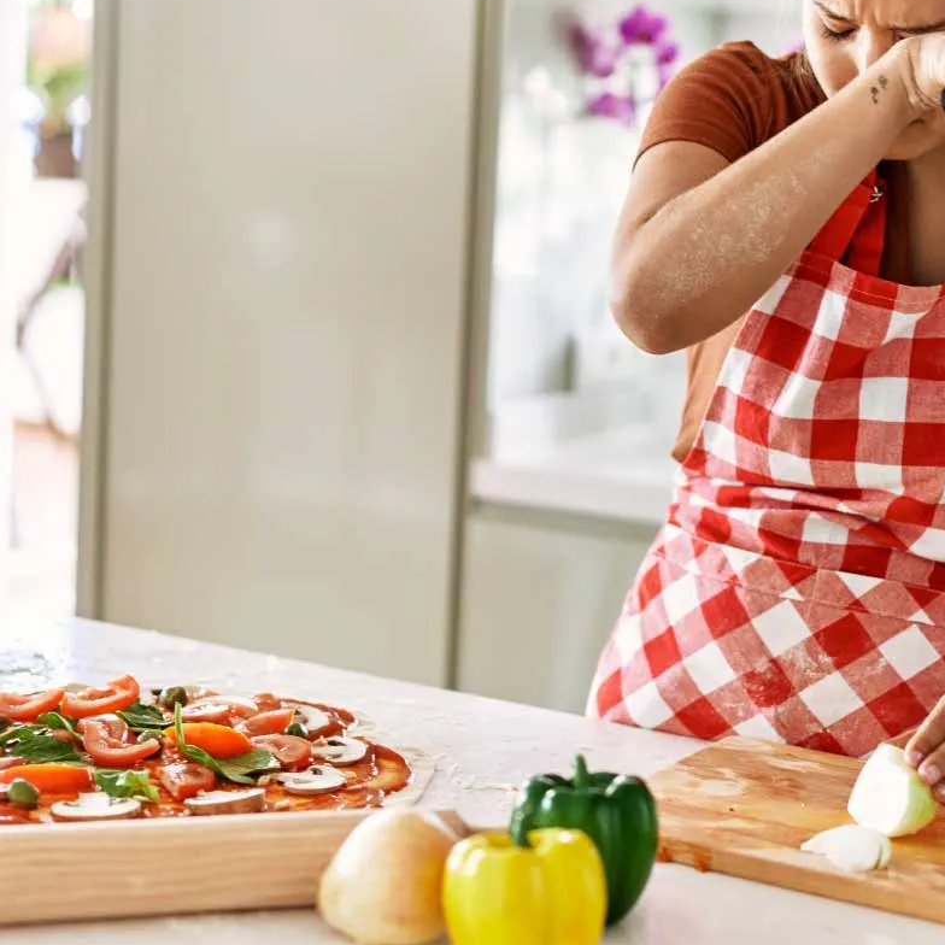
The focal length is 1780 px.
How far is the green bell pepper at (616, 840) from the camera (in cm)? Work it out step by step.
Endpoints: (527, 779), (642, 894)
Actual span ≈ 8.4 cm
Span in the image = √((642 − 527)² + (894 − 779)²) = 163 px
Distance = focal length × actual span ÷ span in the image = 1780 × 8.4 ÷ 163 = 91.7 cm
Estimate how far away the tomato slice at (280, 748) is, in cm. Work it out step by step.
Endpoints: (252, 739), (312, 745)
Actual span ≈ 3.8 cm
Span in the image = √((312 − 252)² + (745 − 739)²) = 60 px
Distance = focal length × actual span ÷ span in the image = 1780 × 3.8 ÷ 60 = 112.7 cm
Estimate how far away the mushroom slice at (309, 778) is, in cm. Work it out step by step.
Endpoints: (271, 780), (347, 779)
Actual span ≈ 4.7 cm
Span in the image = √((347 − 271)² + (780 − 779)²) = 76 px
Distance = focal length × actual span ÷ span in the image = 1780 × 4.7 ÷ 76 = 110.1 cm
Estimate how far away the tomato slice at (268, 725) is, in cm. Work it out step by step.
Endpoints: (243, 724), (294, 719)
Actual span ≈ 3.4 cm
Span in the image = √((294 − 243)² + (724 − 719)²) = 51 px
Distance = focal length × actual span ÷ span in the image = 1780 × 3.4 ÷ 51 = 118.7 cm
